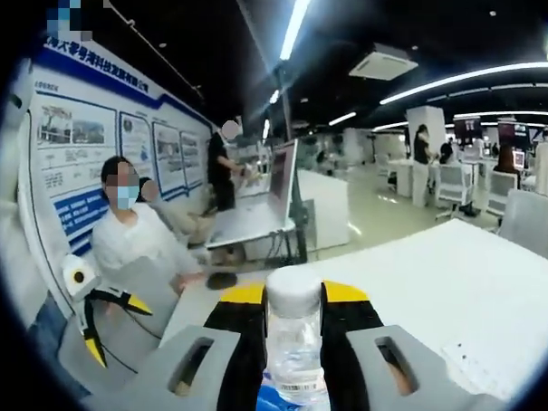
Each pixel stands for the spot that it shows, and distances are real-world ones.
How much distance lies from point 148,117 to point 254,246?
7.741 ft

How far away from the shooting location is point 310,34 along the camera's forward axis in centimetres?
176.6

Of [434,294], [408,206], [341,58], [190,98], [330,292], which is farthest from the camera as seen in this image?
[190,98]

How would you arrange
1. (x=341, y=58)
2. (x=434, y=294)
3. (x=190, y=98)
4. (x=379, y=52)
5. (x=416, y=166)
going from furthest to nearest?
(x=190, y=98), (x=416, y=166), (x=341, y=58), (x=379, y=52), (x=434, y=294)

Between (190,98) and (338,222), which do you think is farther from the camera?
(190,98)

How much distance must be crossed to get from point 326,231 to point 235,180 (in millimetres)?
1324

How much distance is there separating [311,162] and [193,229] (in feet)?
13.17

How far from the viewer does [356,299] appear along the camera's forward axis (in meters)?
0.08

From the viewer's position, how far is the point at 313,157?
4864 millimetres

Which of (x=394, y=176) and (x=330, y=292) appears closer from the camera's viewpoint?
(x=330, y=292)

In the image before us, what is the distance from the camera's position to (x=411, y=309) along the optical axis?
0.31 m

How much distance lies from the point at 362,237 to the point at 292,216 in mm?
1963

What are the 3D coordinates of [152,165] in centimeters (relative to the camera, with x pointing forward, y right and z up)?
(231.9, -176.2, 54.9)

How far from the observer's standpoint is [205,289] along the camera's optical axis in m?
0.53

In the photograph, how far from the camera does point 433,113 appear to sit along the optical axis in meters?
3.12

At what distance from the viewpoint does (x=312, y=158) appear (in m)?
4.87

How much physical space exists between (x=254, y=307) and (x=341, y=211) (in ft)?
6.84

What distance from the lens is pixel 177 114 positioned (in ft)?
10.39

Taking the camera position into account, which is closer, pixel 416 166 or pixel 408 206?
pixel 416 166

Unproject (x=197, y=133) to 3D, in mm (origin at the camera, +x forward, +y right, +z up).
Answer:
(4259, -1944, 1752)

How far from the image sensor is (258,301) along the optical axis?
86 mm

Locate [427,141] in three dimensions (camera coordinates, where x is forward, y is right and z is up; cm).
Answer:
(237.2, 262.7, 108.1)

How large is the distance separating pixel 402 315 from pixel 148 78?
137.39 inches
